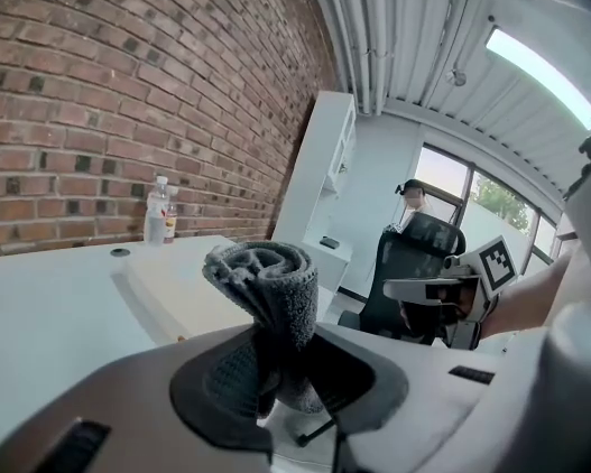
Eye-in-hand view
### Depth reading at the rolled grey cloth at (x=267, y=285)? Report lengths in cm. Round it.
7

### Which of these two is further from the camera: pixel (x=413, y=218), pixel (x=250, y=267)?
pixel (x=413, y=218)

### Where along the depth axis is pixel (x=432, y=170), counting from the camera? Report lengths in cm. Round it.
209

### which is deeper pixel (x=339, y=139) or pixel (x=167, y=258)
pixel (x=339, y=139)

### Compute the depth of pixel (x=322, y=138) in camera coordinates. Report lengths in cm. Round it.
113

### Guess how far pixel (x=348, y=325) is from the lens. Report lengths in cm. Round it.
58

